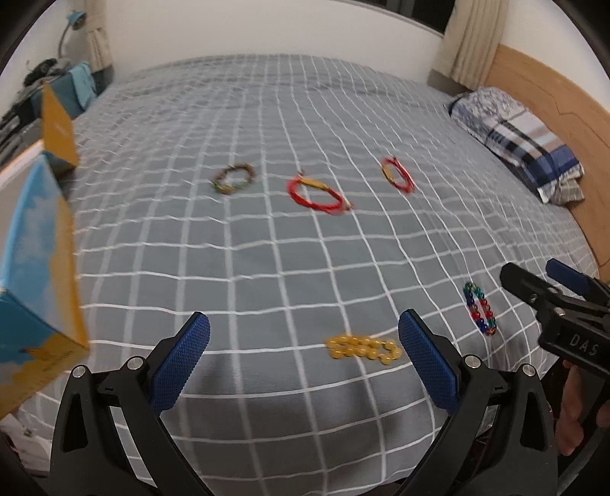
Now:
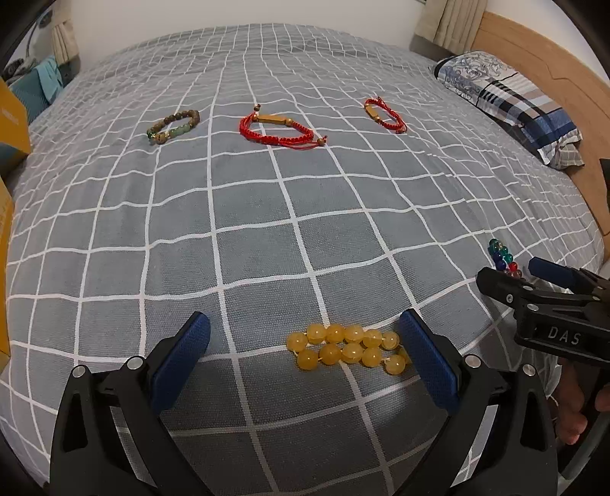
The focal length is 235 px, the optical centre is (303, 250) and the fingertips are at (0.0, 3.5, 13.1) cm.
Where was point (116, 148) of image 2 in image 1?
[185, 190]
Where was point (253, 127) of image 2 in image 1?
[298, 189]
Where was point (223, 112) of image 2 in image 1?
[273, 171]
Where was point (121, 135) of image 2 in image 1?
[185, 176]
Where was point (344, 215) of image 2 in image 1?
[361, 267]
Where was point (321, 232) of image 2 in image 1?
[347, 278]
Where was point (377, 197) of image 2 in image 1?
[384, 253]
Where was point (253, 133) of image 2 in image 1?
[300, 198]
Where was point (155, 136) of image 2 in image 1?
[222, 188]
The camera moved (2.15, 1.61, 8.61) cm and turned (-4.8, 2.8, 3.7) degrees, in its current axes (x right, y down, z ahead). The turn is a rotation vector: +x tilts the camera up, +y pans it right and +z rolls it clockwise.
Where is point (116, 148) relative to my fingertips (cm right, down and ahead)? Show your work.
Match in image 1: (185, 190)
Lens distortion: too large to triangulate
Depth ≈ 16.4 cm
Right of the camera ≈ -18.9 cm
Down from the camera ≈ -10.3 cm
From the fingertips = (right, down, depth) - fingertips = (-18.9, -10.3, 16.4) - (0.0, 3.5, 13.1) = (-18.9, -13.8, 3.3) cm
Would the fingertips close on that exact spot? no
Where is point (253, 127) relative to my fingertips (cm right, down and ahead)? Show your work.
Match in image 1: (298, 189)
Lens distortion: too large to triangulate
Depth ≈ 19.3 cm
Right of the camera ≈ -4.7 cm
Down from the camera ≈ -11.5 cm
From the fingertips = (right, down, depth) - fingertips = (-4.7, -11.5, 19.3) - (0.0, 3.5, 13.1) = (-4.7, -15.0, 6.2) cm
Would the fingertips close on that exact spot? no
